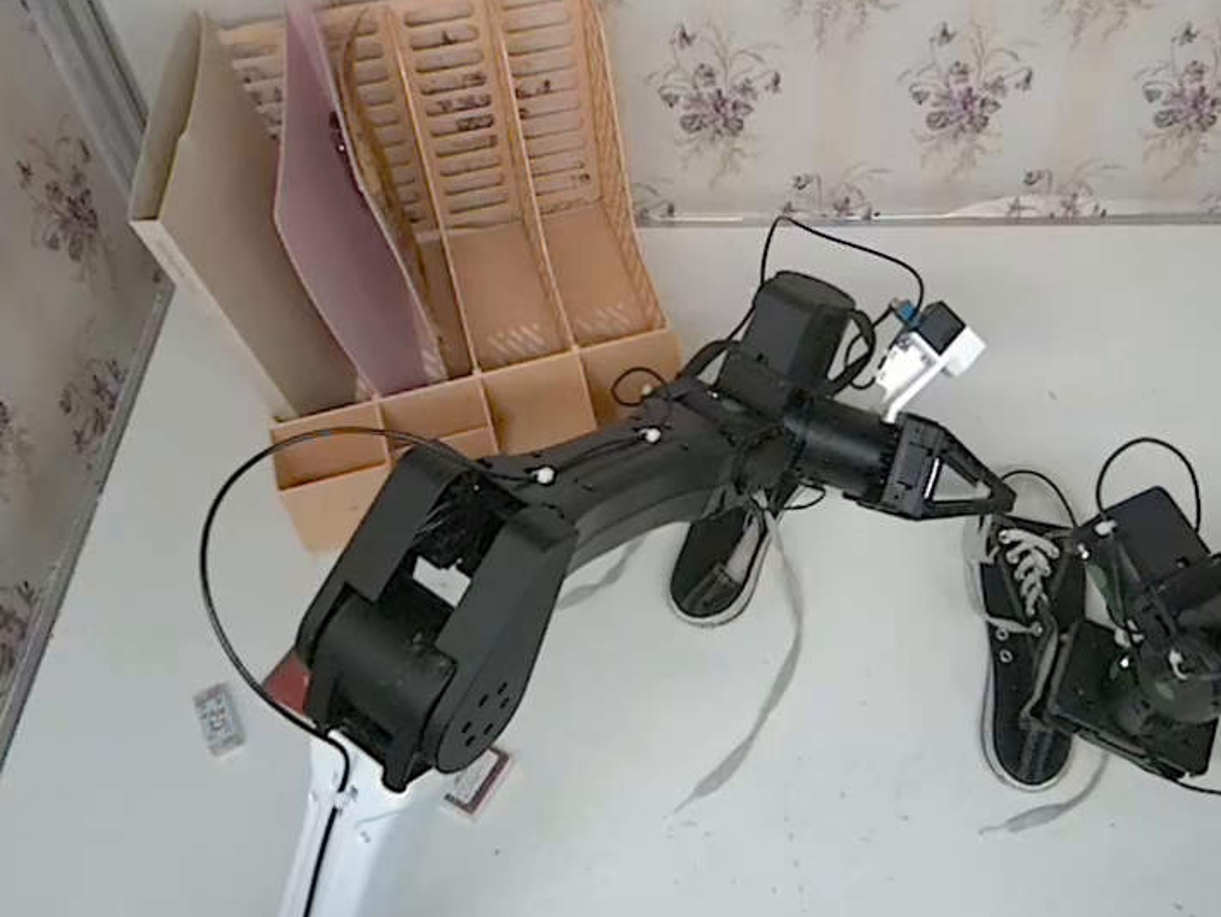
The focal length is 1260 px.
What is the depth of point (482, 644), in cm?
55.3
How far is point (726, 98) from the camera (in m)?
1.171
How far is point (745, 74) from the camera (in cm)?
115.0
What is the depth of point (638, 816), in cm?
86.7
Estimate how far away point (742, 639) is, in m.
0.954
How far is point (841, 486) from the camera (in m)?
0.840
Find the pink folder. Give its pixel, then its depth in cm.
(348, 250), 96.2 cm
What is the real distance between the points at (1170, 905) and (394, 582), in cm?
57.9
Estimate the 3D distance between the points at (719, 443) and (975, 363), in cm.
22.0
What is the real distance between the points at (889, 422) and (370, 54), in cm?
52.8
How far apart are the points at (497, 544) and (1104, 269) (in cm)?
86.2
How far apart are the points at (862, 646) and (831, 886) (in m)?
0.173
